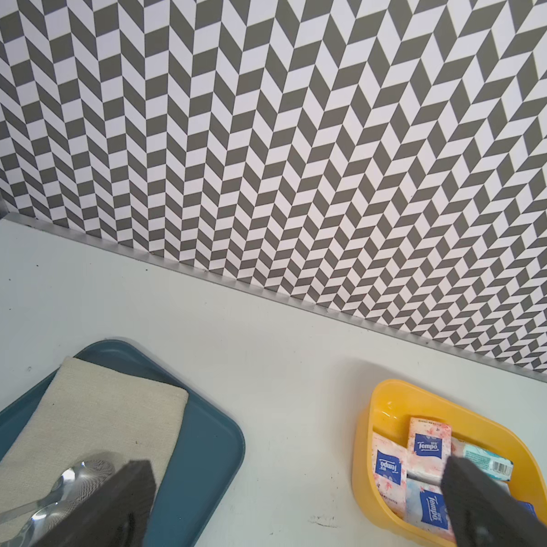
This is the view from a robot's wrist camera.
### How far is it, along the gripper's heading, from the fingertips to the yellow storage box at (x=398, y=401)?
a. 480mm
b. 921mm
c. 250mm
c.

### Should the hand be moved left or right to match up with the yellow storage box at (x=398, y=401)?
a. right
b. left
a.

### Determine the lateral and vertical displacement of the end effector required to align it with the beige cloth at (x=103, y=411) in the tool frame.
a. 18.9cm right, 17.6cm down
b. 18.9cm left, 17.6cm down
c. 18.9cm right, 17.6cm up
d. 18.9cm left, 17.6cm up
b.

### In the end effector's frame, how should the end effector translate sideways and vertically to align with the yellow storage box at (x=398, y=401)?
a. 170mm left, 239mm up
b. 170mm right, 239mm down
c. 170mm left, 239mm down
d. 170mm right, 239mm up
b.

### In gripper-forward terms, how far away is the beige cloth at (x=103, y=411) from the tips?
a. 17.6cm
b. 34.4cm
a.

